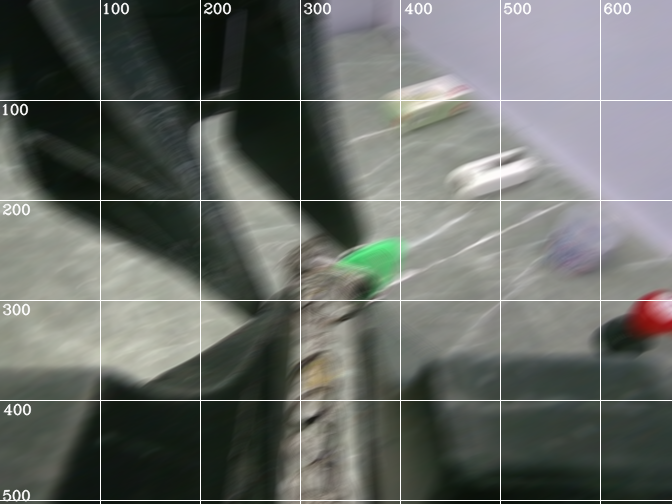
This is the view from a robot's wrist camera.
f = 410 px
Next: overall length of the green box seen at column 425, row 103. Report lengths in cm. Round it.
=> Looks like 12 cm.
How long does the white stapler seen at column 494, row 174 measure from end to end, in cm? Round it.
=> Roughly 10 cm.
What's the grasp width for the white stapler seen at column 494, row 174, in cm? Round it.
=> Looks like 4 cm.
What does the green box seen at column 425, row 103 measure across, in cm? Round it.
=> Close to 6 cm.
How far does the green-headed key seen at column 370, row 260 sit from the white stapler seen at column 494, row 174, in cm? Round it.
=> Straight line: 43 cm.
